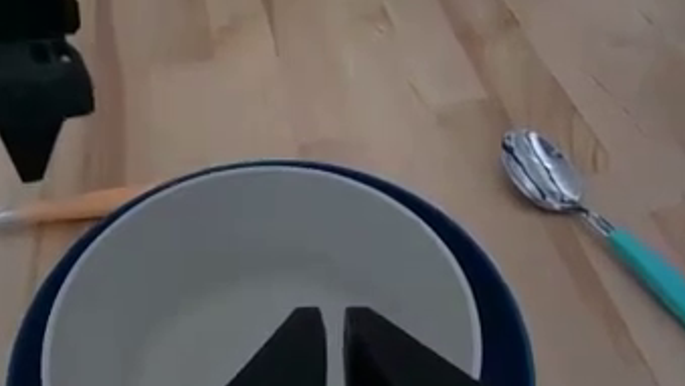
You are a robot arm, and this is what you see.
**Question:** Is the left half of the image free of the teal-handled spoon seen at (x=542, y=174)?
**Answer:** Yes

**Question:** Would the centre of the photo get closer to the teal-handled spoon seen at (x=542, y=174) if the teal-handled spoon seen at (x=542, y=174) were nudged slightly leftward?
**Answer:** Yes

